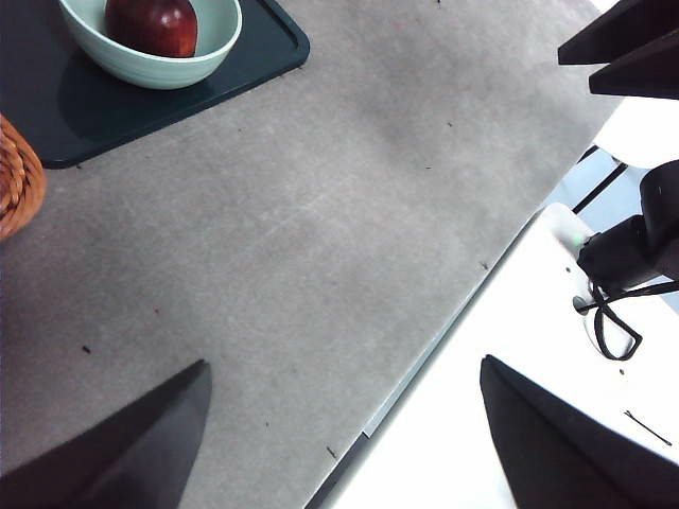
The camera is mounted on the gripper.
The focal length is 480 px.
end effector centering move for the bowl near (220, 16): Left by 4 in / up by 4 in.
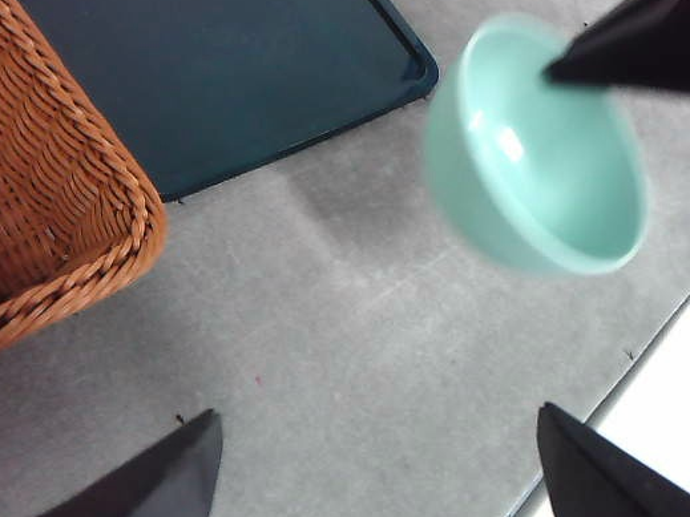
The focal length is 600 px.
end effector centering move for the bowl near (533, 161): Right by 3 in / up by 1 in.
